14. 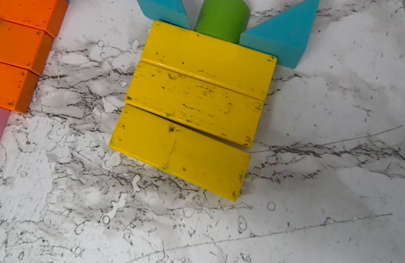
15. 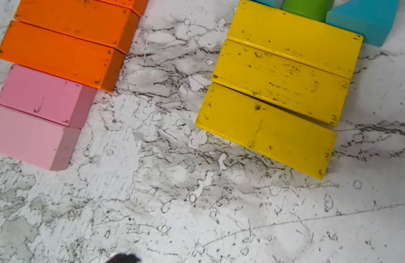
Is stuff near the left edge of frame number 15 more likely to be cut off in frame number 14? yes
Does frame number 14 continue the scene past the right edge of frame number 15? yes
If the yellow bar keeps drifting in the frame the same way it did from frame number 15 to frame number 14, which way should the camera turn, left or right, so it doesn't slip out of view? left
